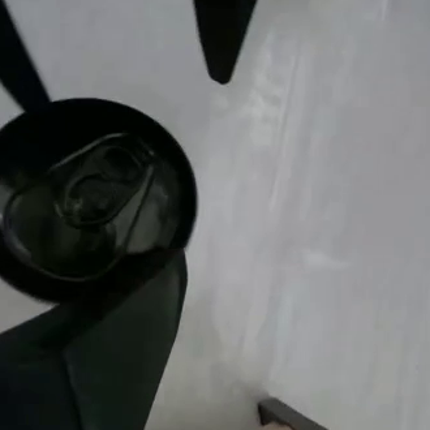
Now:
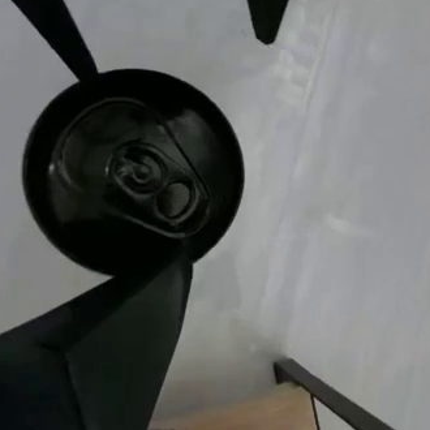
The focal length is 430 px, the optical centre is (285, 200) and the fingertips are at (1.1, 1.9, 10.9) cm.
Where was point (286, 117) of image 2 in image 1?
[258, 155]
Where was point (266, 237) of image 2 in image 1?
[244, 274]
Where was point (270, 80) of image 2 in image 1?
[241, 119]
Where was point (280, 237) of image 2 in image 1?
[258, 273]
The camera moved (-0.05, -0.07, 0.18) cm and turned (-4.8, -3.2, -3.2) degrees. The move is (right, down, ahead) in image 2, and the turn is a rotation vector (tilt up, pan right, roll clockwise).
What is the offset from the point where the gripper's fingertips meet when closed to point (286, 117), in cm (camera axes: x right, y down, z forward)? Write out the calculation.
Match in image 1: (258, 155)
Lens distortion: small
Corrected for the turn = (258, 155) rotated by (4.8, 3.2, 3.2) degrees = (285, 118)
Shift in x = 285 − 286 = -1 px, too small to triangulate
Depth ≈ 29.3 cm
Right of the camera = (x − centre x) × depth / focal length = (286 − 285) × 29.3 / 430 = 0.1 cm
Down from the camera = (y − centre y) × depth / focal length = (117 − 200) × 29.3 / 430 = -5.7 cm
From the fingertips = (right, down, depth) − fingertips = (0.1, -5.7, 29.3) − (1.1, 1.9, 10.9) = (-1.0, -7.6, 18.4) cm
Would closing now pinch that exact spot? no
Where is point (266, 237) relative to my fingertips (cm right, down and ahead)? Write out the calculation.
Match in image 1: (244, 274)
Lens distortion: small
Corrected for the turn = (244, 274) rotated by (4.8, 3.2, 3.2) degrees = (265, 235)
Shift in y = 235 − 237 = -2 px, too small to triangulate
Depth ≈ 27.9 cm
Right of the camera = (x − centre x) × depth / focal length = (266 − 285) × 27.9 / 430 = -1.2 cm
Down from the camera = (y − centre y) × depth / focal length = (237 − 200) × 27.9 / 430 = 2.4 cm
From the fingertips = (right, down, depth) − fingertips = (-1.2, 2.4, 27.9) − (1.1, 1.9, 10.9) = (-2.3, 0.5, 17.0) cm
Would closing now pinch that exact spot? no
